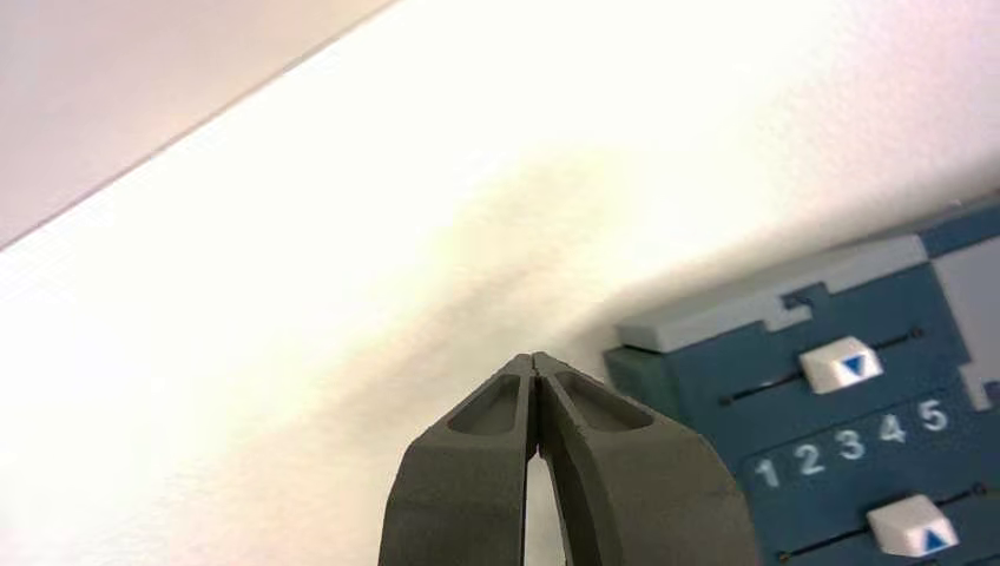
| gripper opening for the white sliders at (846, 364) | 1.5 cm. |
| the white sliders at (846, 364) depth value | 16.7 cm. |
